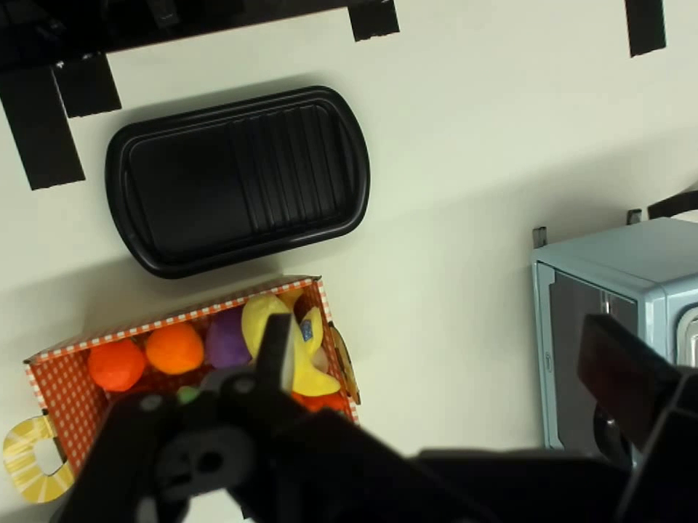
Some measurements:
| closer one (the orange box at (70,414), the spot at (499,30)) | the orange box at (70,414) |
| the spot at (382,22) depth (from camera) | 55 centimeters |
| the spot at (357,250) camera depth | 60 centimeters |
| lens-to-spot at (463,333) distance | 66 centimeters |
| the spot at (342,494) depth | 8 centimeters |
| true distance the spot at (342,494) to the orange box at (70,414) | 48 centimeters |
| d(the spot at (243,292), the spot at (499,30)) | 40 centimeters |
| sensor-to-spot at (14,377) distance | 53 centimeters |
